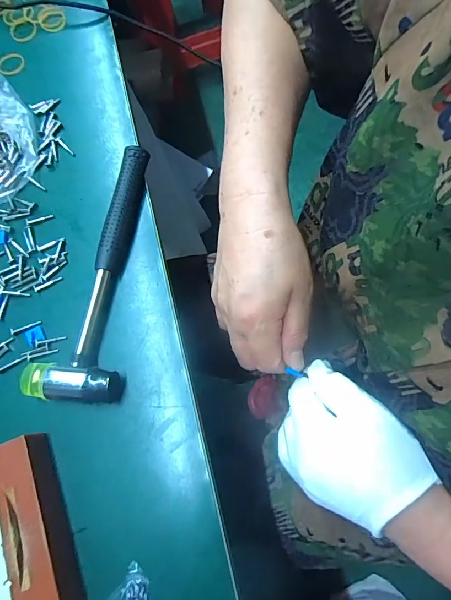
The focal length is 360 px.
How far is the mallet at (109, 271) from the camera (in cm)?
32.4
